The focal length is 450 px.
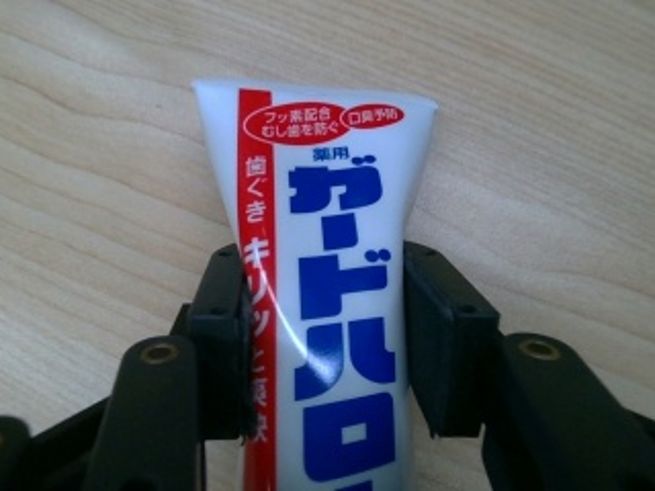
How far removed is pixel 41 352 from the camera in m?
0.110

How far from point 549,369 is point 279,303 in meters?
0.044

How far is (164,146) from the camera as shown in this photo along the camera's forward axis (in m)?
0.123

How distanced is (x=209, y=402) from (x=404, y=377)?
0.118ft

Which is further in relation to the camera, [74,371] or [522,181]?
[522,181]

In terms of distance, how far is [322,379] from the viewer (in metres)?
0.079

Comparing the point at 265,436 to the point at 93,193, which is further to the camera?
the point at 93,193

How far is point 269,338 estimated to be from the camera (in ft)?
0.263

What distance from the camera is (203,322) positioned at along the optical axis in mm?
69

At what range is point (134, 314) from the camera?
114mm

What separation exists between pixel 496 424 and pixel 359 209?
44 mm

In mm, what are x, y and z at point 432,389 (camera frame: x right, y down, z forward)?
(18, 25, 80)

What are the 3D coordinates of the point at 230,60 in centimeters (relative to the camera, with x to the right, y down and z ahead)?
(-2.9, -5.5, 12.9)

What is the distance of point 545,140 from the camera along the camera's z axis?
0.133 meters

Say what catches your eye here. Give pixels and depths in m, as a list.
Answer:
- white tube (336, 254): 0.085 m

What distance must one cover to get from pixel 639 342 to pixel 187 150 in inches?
5.24

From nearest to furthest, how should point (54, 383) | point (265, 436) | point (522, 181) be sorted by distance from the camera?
point (265, 436) → point (54, 383) → point (522, 181)

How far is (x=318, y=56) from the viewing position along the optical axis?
13.2 cm
